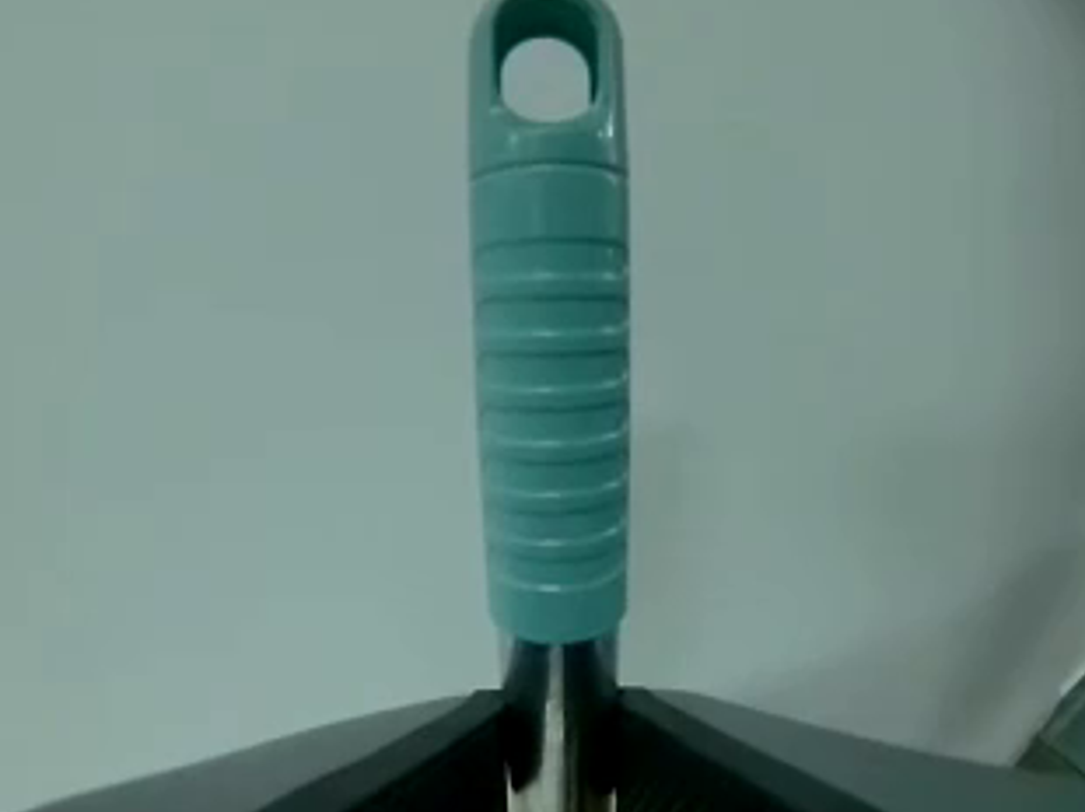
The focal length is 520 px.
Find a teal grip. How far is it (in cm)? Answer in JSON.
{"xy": [551, 257], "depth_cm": 7.7}
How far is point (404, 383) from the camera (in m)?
0.212
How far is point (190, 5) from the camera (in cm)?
16.7
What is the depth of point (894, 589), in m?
0.311
